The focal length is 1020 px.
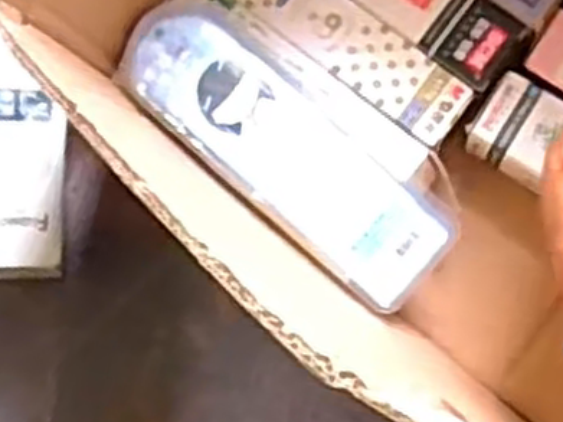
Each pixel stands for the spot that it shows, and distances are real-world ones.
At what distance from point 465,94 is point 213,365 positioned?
0.756 ft

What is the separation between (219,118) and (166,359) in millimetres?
166

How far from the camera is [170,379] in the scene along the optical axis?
0.657m

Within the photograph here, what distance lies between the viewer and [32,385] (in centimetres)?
67.2

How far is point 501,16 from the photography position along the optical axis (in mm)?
595

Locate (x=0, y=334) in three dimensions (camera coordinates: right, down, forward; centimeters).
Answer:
(-17.6, 7.7, 67.5)

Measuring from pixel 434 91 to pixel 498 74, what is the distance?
40mm

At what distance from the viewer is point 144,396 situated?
65.8 cm

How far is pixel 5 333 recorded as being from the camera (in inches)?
26.57

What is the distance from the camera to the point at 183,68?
1.932 ft

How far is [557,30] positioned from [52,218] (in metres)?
0.318

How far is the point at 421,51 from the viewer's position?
605 mm

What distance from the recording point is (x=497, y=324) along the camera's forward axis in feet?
2.089

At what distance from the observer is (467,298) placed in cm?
63.9

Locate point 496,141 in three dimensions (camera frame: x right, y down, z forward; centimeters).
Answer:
(12.9, -4.1, 60.2)

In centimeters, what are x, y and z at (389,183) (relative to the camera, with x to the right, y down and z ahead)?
(6.3, -1.6, 59.2)

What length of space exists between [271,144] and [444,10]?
0.437ft

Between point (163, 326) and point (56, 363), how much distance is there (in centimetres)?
7.5
